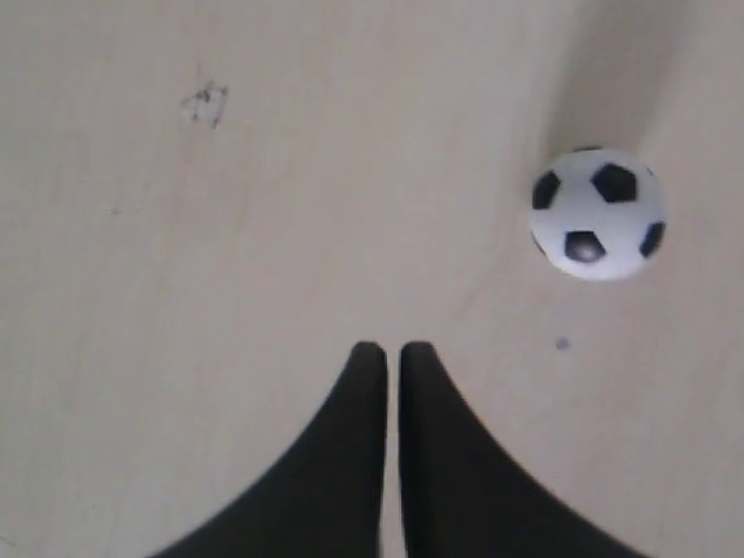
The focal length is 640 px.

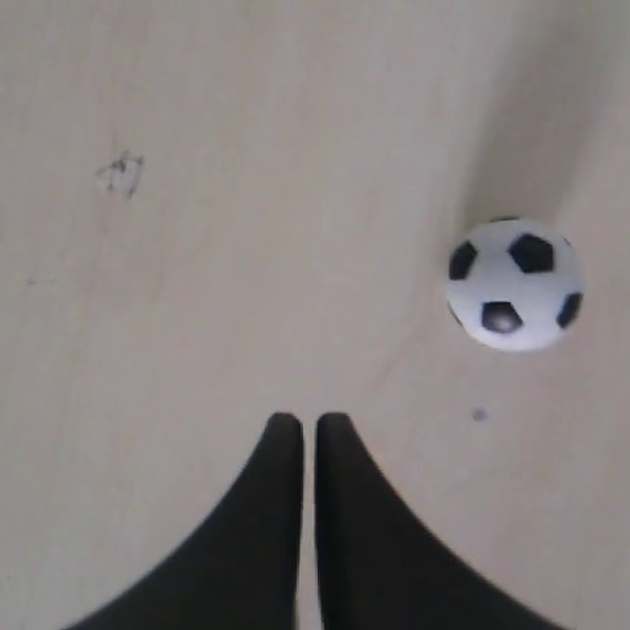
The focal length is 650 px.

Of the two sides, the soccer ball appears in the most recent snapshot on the right.
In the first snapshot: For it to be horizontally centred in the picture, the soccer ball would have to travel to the left.
